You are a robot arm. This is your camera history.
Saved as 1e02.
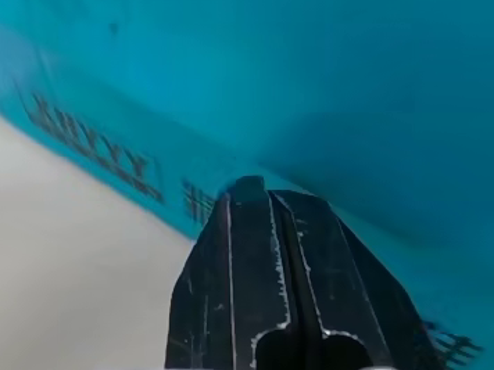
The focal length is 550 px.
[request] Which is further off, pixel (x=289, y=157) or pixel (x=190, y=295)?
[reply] pixel (x=289, y=157)
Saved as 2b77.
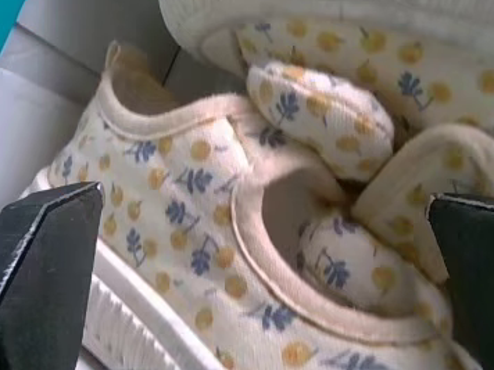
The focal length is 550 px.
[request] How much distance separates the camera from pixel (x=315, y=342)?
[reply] about 0.104 m
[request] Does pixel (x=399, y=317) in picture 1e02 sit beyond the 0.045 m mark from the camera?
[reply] yes
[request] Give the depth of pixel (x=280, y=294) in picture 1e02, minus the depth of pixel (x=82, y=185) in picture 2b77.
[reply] -0.035 m
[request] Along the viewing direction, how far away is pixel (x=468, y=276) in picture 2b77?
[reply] about 0.090 m
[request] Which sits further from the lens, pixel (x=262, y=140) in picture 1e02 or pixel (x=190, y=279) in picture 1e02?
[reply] pixel (x=262, y=140) in picture 1e02
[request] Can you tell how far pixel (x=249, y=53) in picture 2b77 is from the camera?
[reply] about 0.124 m
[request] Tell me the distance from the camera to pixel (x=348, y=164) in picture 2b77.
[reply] about 0.111 m
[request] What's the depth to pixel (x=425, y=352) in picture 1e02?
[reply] about 0.062 m
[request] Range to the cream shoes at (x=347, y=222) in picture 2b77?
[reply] about 0.112 m
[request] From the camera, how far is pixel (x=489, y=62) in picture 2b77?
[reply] about 0.094 m
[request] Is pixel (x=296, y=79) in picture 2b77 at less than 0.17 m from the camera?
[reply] yes
